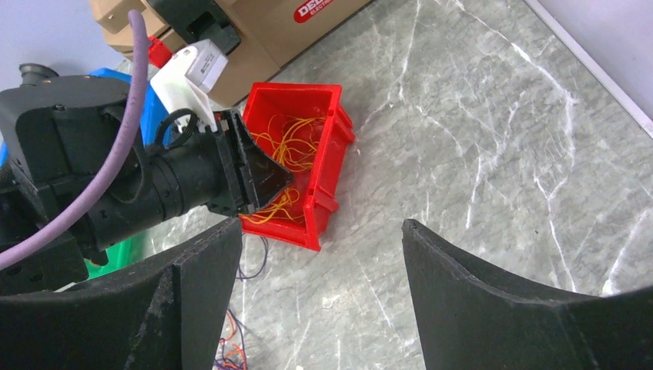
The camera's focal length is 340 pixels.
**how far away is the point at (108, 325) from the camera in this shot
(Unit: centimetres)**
6.2 cm.

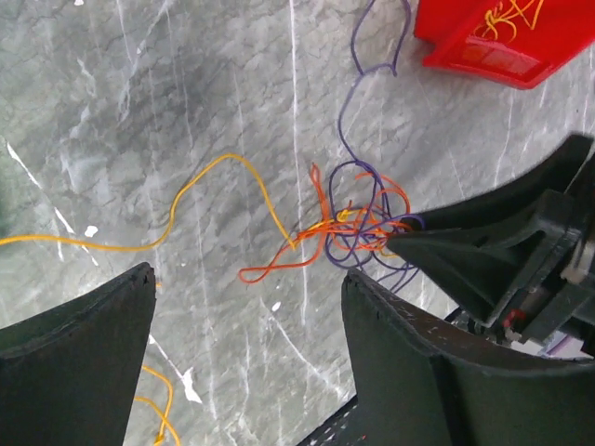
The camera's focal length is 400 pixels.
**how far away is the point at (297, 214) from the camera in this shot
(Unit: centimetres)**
29.3 cm.

